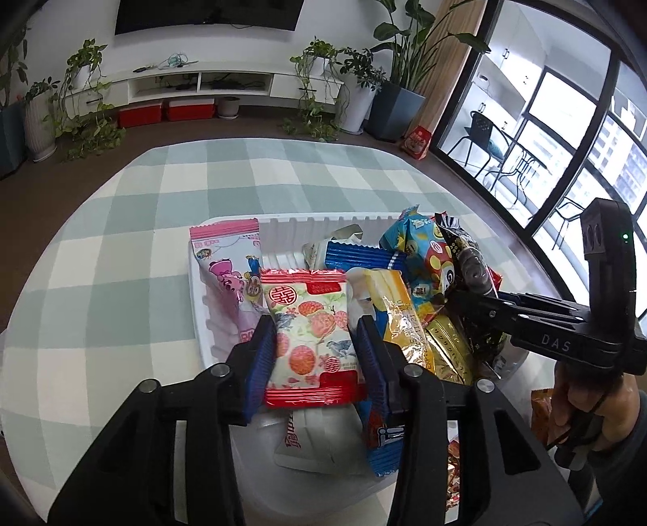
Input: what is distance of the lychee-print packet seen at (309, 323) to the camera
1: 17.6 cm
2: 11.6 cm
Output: 2: 11.6 cm
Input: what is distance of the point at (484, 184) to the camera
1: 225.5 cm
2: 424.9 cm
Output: 1: 225.5 cm
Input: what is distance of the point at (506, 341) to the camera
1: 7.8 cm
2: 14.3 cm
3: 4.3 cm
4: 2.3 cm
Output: 2: 14.3 cm
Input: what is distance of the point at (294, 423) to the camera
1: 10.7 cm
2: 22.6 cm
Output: 1: 10.7 cm
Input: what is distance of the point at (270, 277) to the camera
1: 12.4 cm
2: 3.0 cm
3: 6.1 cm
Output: 1: 12.4 cm
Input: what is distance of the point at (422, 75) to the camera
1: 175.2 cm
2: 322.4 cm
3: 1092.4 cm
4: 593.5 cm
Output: 1: 175.2 cm
